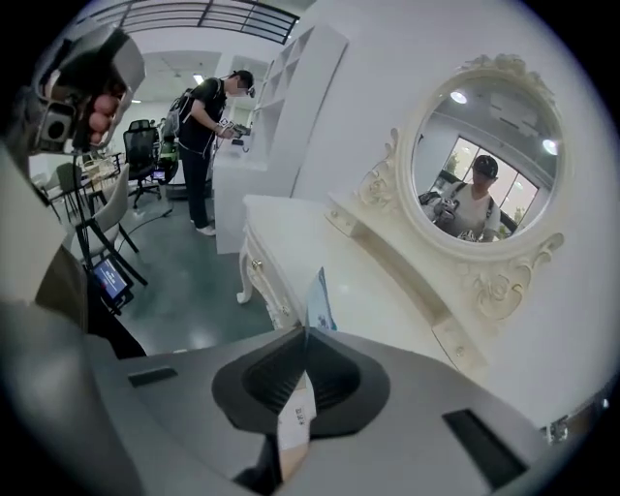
Prompt: How far back from the lens is the spot at (286, 192)?
(1) 67 cm
(2) 41 cm
(3) 111 cm
(4) 25 cm
Response: 3

Prompt: Find the distance between the spot at (224, 220) and the camera.
(1) 31 cm
(2) 57 cm
(3) 102 cm
Response: 3

Prompt: Depth reading at the spot at (319, 169)?
(1) 83 cm
(2) 38 cm
Response: 1

Prompt: Depth reading at the spot at (426, 331)?
(1) 15 cm
(2) 28 cm
(3) 55 cm
Response: 2

Prompt: Range to the spot at (340, 291)?
(1) 10 cm
(2) 30 cm
(3) 18 cm
Response: 2

Prompt: what depth is the spot at (341, 200) at
(1) 195 cm
(2) 125 cm
(3) 80 cm
(4) 51 cm
Response: 4

Prompt: What's the distance between the spot at (426, 331) and the spot at (340, 291)?
(1) 26 cm
(2) 14 cm
(3) 7 cm
(4) 48 cm
Response: 1

Prompt: What depth would a depth sensor at the camera report for the spot at (327, 177)?
(1) 310 cm
(2) 154 cm
(3) 76 cm
(4) 38 cm
Response: 3

